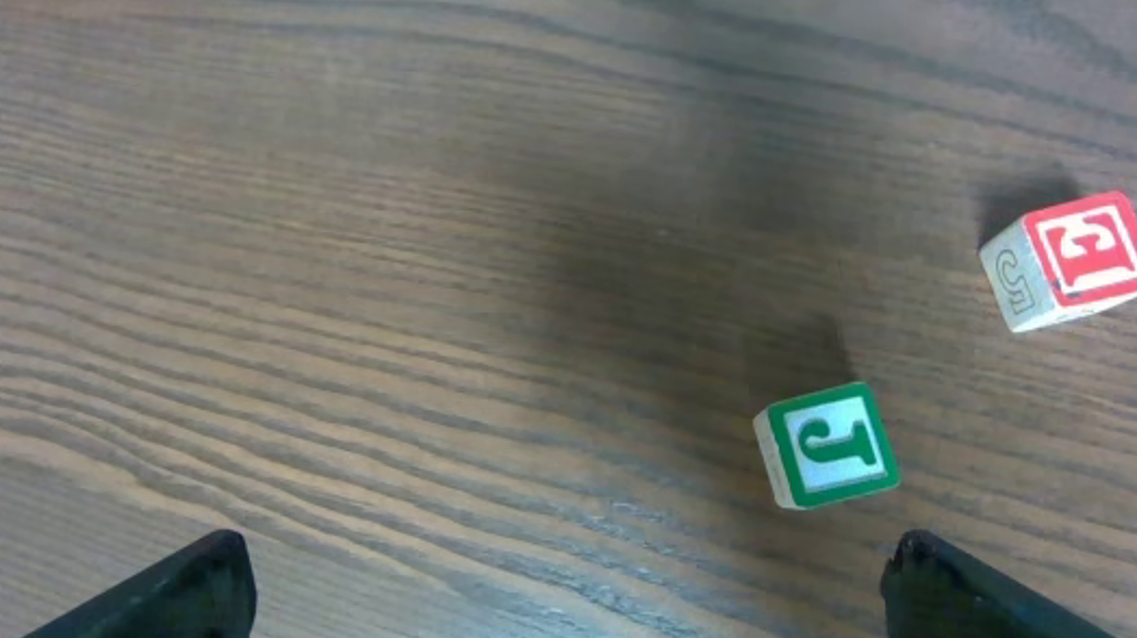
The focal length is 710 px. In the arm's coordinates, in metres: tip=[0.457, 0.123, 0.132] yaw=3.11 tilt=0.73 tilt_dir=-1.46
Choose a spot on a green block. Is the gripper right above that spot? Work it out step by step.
Green block: pixel (821, 430)
Where the gripper would land: (608, 540)
Offset right in the picture: about 0.062 m
Offset up in the picture: about 0.032 m
Picture right, in the arm's axes = (cos(yaw), sin(yaw)) = (cos(3.11), sin(3.11)) = (-1.000, 0.032)
Picture up, in the arm's axes = (-sin(yaw), cos(yaw)) = (-0.032, -1.000)
Move = offset right * picture right + offset up * picture up = 0.062 * (-1.000, 0.032) + 0.032 * (-0.032, -1.000) = (-0.063, -0.030) m
Goal = tip + move = (0.457, 0.123) + (-0.063, -0.030) = (0.394, 0.093) m
Length of the move = sqrt((-0.063)^2 + (-0.030)^2) = 0.070 m
Lined up (within 0.02 m)? 0.070 >= 0.02, so no
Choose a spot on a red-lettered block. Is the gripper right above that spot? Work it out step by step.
Red-lettered block: pixel (1070, 261)
Where the gripper would land: (608, 540)
Offset right in the picture: about 0.135 m
Offset up in the picture: about 0.079 m
Picture right, in the arm's axes = (cos(yaw), sin(yaw)) = (cos(3.11), sin(3.11)) = (-1.000, 0.032)
Picture up, in the arm's axes = (-sin(yaw), cos(yaw)) = (-0.032, -1.000)
Move = offset right * picture right + offset up * picture up = 0.135 * (-1.000, 0.032) + 0.079 * (-0.032, -1.000) = (-0.138, -0.075) m
Goal = tip + move = (0.457, 0.123) + (-0.138, -0.075) = (0.319, 0.048) m
Length of the move = sqrt((-0.138)^2 + (-0.075)^2) = 0.157 m
Lined up (within 0.02 m)? 0.157 >= 0.02, so no
